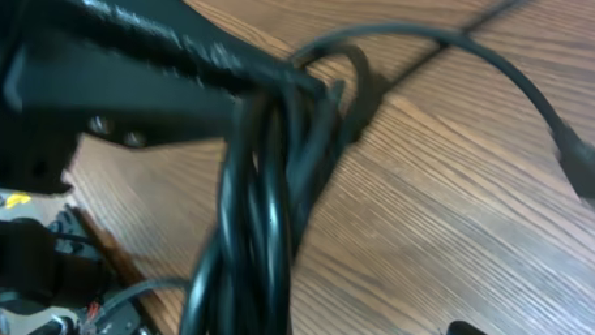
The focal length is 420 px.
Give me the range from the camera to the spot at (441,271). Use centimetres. 37.3
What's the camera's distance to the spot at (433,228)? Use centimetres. 39.0
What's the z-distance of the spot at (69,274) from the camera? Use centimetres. 45.2
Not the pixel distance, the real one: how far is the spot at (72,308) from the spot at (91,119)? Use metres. 0.458
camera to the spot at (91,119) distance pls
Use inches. 4.4
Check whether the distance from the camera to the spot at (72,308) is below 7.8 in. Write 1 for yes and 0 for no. 0
